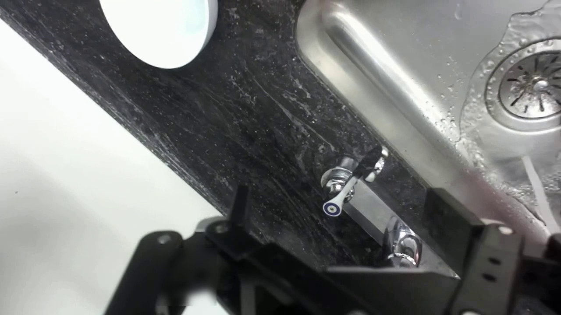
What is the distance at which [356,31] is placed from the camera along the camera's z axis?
40.0 cm

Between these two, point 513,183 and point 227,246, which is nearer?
point 227,246

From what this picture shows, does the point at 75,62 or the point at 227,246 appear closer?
the point at 227,246

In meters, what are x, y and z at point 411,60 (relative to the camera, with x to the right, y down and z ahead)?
(0.166, -0.126, 0.408)

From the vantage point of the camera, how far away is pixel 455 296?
7.6 centimetres

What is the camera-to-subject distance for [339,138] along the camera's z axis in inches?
13.77

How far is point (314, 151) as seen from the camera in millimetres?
370

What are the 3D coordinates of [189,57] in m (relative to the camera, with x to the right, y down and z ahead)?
(-0.086, -0.096, 0.305)

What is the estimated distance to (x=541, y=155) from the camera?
0.418 meters

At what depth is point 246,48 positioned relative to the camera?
0.334 metres

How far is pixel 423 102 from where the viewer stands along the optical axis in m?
0.426

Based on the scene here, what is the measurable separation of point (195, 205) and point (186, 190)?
18mm

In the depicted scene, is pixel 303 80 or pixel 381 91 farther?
pixel 381 91

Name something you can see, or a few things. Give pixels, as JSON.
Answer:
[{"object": "blue ring", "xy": [339, 201]}]

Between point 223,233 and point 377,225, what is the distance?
0.961 feet

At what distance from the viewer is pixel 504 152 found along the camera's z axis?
43.0 cm

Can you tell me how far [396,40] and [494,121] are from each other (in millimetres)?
166

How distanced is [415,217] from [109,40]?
0.382 metres
